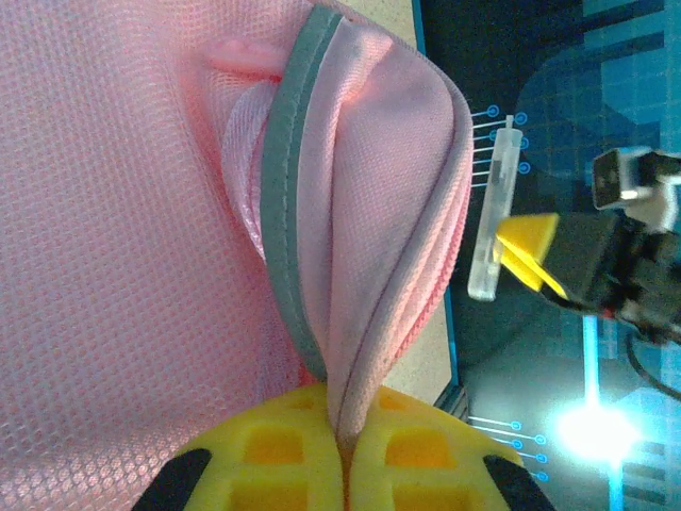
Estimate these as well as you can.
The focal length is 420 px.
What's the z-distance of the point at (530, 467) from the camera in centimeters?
about 72.5 centimeters
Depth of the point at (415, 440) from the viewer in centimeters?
about 7.0 centimeters
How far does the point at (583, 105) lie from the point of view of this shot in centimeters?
about 57.4 centimeters
